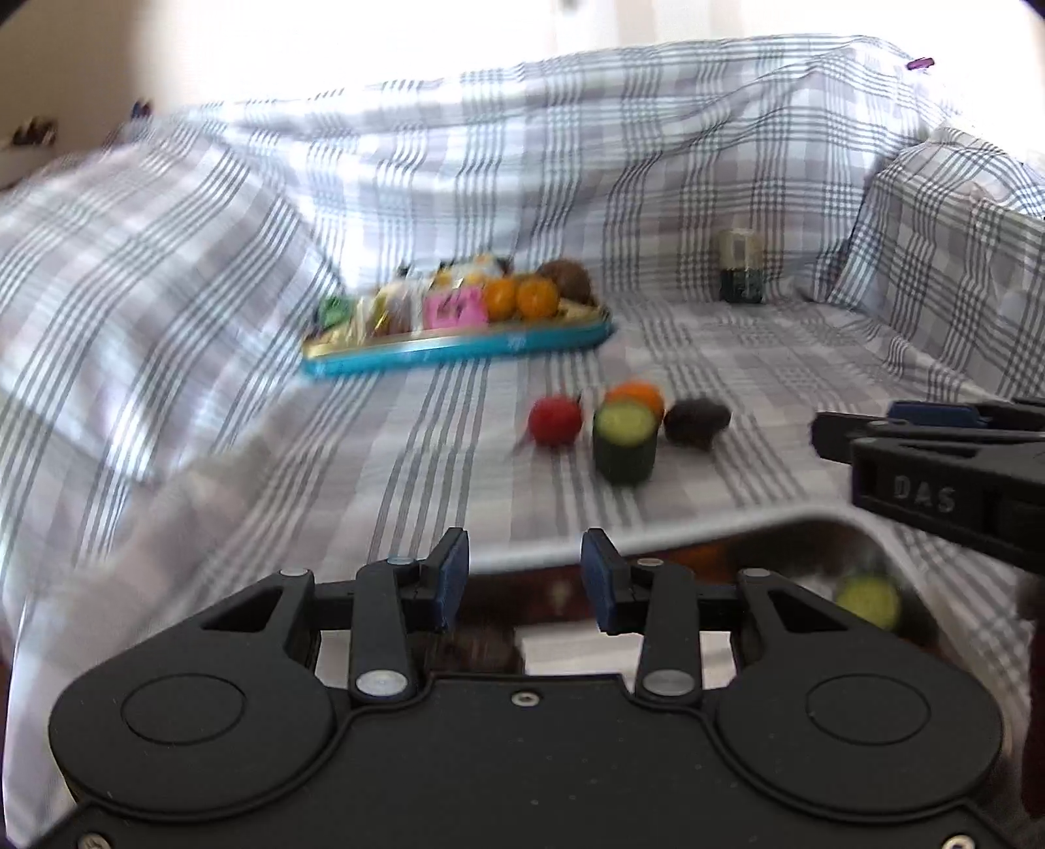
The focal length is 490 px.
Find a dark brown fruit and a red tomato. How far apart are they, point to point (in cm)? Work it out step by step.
Dark brown fruit: at (697, 423), depth ≈ 28.8 cm
Red tomato: at (556, 422), depth ≈ 30.5 cm
Difference in the image plane ≈ 8.7 cm
Depth difference = 30.5 − 28.8 = 1.7 cm
Straight-line distance = √(difference in the image plane² + depth difference²) = √(8.7² + 1.7²) = 8.9 cm
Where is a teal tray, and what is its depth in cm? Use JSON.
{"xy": [458, 347], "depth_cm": 42.9}
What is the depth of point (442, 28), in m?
0.469
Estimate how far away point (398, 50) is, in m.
0.481
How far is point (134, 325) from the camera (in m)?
0.310
